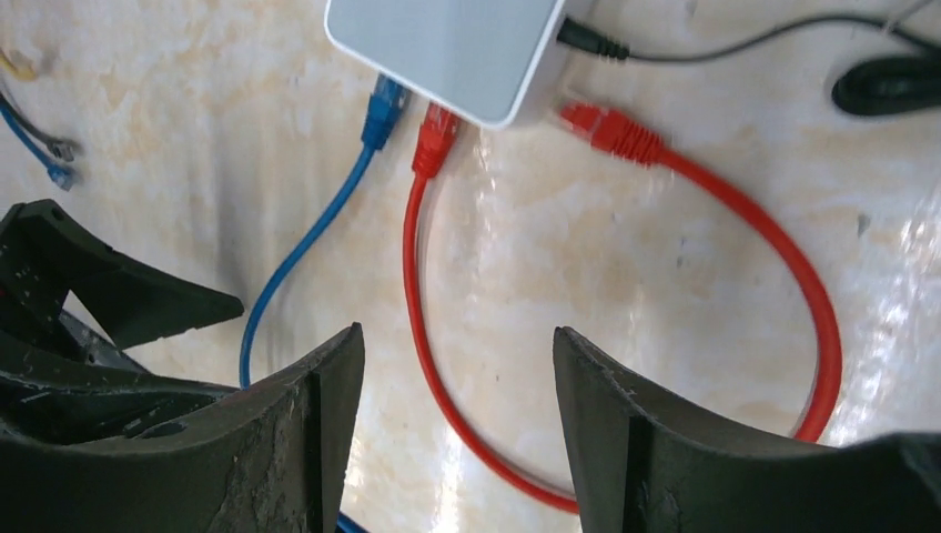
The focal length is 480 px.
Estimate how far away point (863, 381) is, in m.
0.148
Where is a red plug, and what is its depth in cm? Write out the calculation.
Pixel: (616, 133)
Edge pixels: (559, 112), (664, 150)
Apparent size = sqrt((664 - 559)**2 + (150 - 112)**2) = 112 px
True size ~ 4.0 cm
Distance from the camera = focal length * true size / apparent size = 480 * 4.0 / 112 = 17.1 cm
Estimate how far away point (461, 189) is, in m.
0.213
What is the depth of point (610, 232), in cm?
18.1
